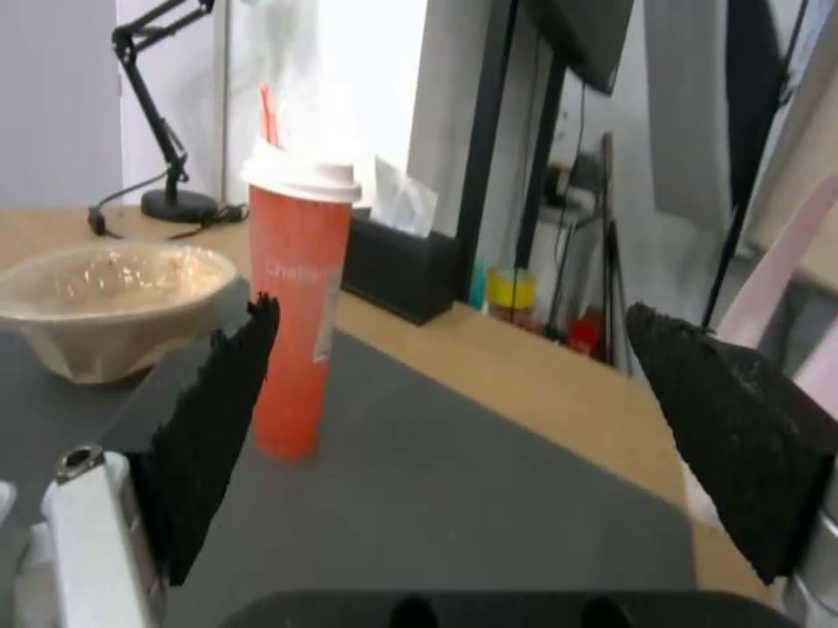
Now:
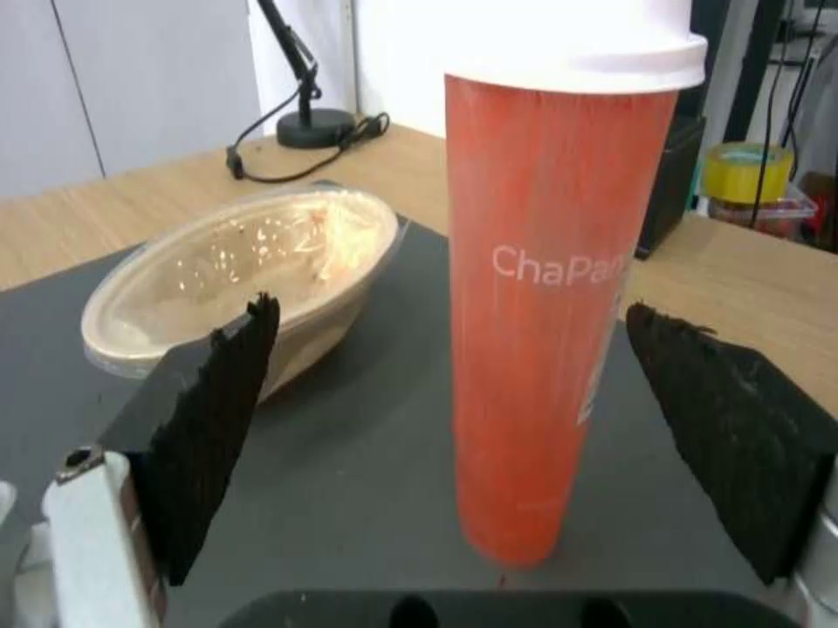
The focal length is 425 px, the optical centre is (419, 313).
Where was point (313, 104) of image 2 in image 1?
[180, 186]
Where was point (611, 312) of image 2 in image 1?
[325, 298]
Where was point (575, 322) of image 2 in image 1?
[304, 299]
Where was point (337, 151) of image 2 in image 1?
[198, 227]
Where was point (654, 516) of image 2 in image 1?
[378, 448]
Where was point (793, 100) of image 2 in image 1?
[562, 249]
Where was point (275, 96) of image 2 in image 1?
[140, 175]
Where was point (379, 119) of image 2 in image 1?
[240, 209]
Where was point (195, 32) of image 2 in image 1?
[59, 99]
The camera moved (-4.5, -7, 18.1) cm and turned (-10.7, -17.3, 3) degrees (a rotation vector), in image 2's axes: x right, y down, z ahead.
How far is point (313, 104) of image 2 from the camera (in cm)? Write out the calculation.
Same point in image 1: (180, 186)
Lens distortion: small, but non-square pixels can throw off triangulation
Estimated depth: about 101.0 cm
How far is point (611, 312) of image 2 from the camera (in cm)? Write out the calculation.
Same point in image 1: (325, 298)
Lens distortion: small
Corrected for the turn = (325, 298) rotated by (10.7, 17.3, -3) degrees = (452, 219)
Parallax in x = 452 - 611 = -159 px
Pixels from centre = 452 - 419 = 33 px
Depth = (focal length * move right - pixels from centre * move ahead) / parallax = (425 * (-4.5) - 33 * 18.1) / (-159) = (-1912.5 - 597.3) / (-159) = -2509.8 / (-159) = 15.8 cm
